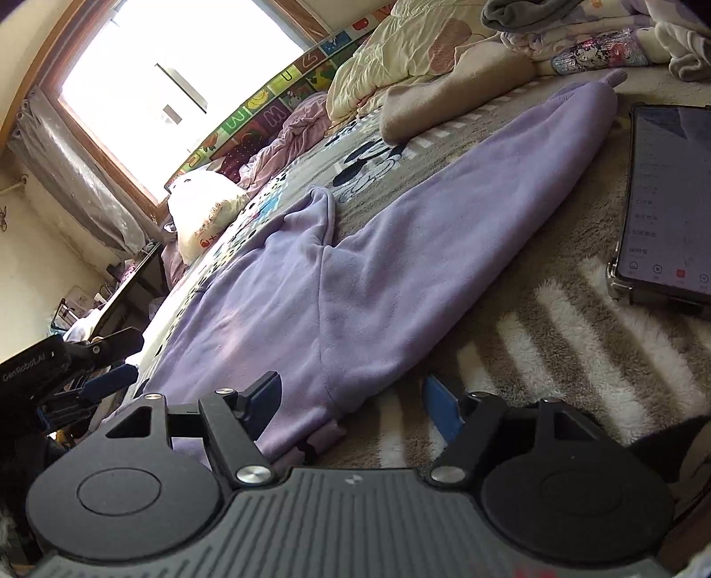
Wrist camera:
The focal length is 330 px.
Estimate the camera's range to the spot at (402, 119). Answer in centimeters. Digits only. 39.3
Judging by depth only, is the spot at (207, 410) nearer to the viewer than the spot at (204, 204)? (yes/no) Yes.
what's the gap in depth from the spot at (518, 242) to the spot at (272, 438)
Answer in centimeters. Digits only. 2.5
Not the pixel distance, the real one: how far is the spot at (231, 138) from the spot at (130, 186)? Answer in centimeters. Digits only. 77.7
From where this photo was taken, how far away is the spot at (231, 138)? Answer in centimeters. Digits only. 156.8
